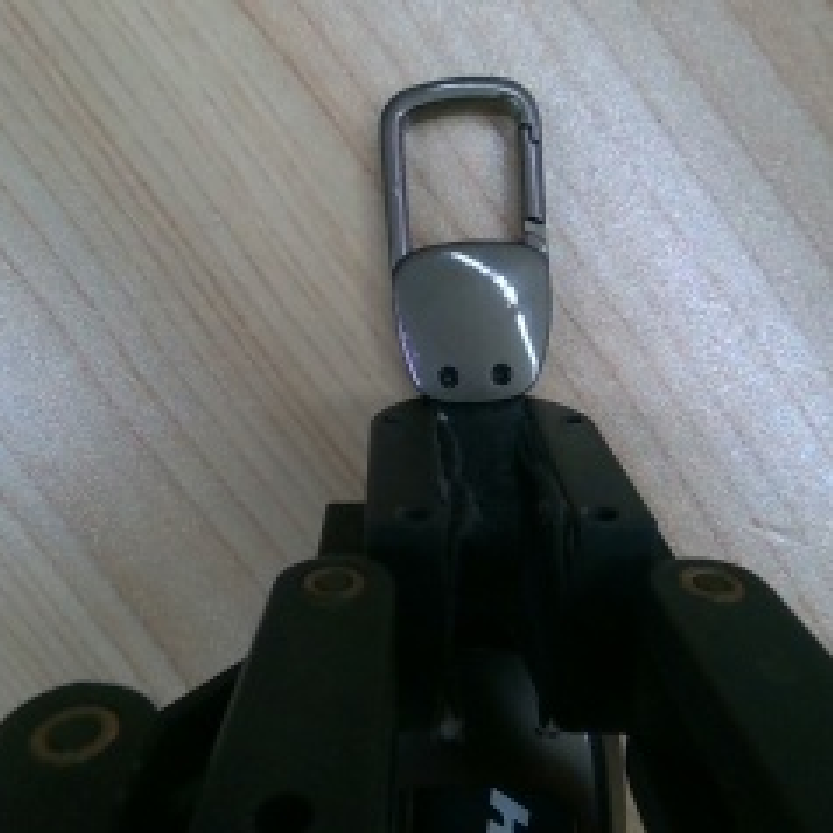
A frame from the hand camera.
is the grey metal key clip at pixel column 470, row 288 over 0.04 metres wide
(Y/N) N
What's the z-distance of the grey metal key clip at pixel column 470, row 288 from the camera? 0.084 metres
